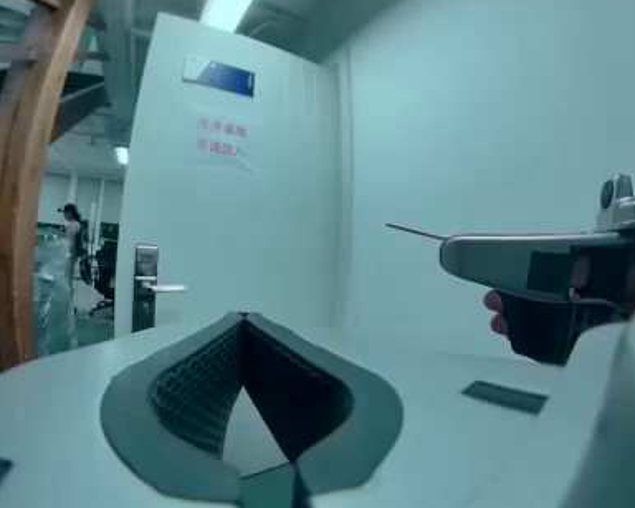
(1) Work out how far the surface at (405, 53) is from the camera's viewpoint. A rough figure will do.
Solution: Around 80 centimetres.
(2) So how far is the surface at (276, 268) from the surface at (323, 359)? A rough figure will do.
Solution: roughly 87 centimetres
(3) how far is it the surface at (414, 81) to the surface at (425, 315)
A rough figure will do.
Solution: Around 81 centimetres, point to point.
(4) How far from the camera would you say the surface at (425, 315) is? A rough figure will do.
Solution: It's 86 centimetres away.
